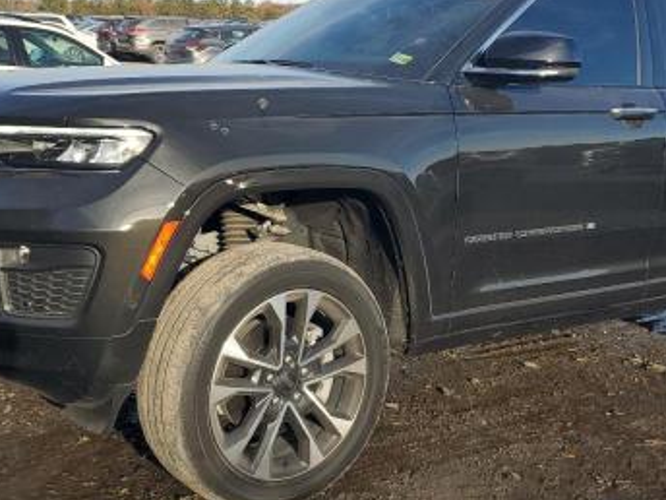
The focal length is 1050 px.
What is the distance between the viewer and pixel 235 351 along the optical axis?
339cm

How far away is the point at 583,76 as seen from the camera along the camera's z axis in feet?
14.2

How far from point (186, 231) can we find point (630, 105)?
2.14 meters

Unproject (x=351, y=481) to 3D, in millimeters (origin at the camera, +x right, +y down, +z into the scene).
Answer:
(68, 841, 3864)

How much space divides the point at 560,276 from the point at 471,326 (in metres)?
0.49

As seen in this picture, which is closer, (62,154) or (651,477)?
(62,154)

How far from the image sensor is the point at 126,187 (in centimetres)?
313

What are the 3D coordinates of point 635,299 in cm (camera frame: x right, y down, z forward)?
(133, 22, 458)

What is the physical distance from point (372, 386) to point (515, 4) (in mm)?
1642

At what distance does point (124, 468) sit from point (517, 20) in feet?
7.50

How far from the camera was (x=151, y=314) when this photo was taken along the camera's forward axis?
3271 mm

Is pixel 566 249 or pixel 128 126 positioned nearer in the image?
pixel 128 126

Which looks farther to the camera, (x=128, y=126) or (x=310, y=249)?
(x=310, y=249)

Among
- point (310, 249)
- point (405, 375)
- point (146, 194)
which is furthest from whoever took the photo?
point (405, 375)

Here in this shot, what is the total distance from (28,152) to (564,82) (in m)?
2.16

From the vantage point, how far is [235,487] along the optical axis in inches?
134

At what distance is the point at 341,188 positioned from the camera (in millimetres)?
3574

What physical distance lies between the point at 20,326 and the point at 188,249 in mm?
557

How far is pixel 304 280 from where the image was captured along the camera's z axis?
137 inches

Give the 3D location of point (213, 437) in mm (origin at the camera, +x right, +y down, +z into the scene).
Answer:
(-374, 587, 3354)

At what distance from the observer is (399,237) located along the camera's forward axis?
12.1ft

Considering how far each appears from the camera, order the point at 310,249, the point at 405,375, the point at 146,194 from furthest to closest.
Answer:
the point at 405,375 > the point at 310,249 > the point at 146,194

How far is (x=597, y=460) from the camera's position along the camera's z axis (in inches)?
162
